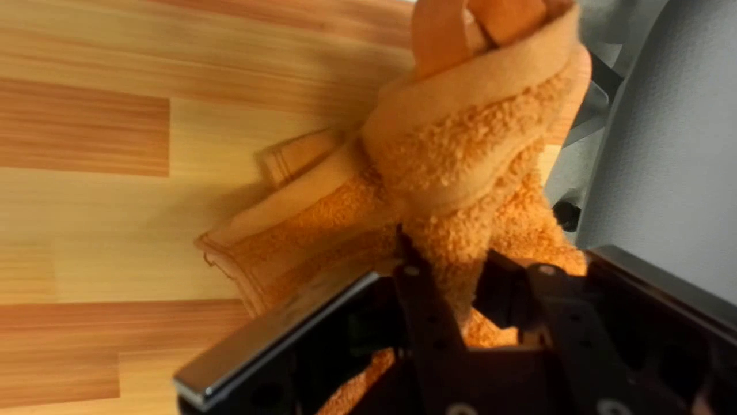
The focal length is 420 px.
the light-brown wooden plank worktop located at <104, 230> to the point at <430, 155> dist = 133 mm
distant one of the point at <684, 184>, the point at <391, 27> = the point at <684, 184>
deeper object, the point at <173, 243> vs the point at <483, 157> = the point at <173, 243>
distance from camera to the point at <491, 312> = 138 mm
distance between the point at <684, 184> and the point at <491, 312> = 384 mm
